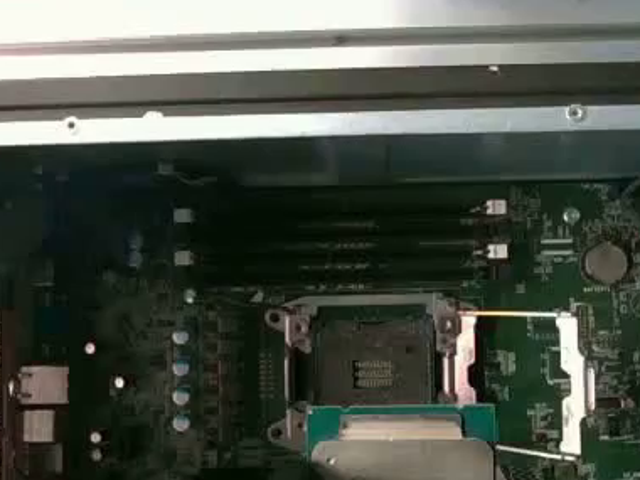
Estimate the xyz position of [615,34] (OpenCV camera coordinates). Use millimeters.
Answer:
(158, -110, 345)

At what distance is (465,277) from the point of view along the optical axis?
320 mm

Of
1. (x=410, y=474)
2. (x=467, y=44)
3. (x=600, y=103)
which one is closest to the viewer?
(x=410, y=474)

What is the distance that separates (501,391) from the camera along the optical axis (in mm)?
317

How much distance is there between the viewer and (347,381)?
321 mm

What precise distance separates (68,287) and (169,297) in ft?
0.167

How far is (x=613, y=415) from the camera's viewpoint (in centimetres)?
30.8

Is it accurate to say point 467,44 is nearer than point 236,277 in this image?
No

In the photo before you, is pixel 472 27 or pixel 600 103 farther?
pixel 472 27

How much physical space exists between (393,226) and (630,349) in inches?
5.08

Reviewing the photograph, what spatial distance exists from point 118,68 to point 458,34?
0.609 feet

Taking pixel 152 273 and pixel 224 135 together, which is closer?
pixel 224 135

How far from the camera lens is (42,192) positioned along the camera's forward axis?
0.281 metres

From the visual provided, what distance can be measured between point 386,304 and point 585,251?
10.0 centimetres

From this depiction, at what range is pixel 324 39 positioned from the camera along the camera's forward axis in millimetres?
361

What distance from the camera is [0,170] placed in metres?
0.248

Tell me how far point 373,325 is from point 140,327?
0.373ft

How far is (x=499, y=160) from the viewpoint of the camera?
0.280 metres

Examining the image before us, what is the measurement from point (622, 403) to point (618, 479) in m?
0.040

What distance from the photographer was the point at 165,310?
333 mm

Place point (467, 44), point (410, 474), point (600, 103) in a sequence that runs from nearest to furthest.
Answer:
point (410, 474)
point (600, 103)
point (467, 44)

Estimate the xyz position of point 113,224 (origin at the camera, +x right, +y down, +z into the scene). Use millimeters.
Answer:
(-102, -8, 337)

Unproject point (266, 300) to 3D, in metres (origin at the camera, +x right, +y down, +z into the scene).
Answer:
(-0.025, 0.030, 0.329)
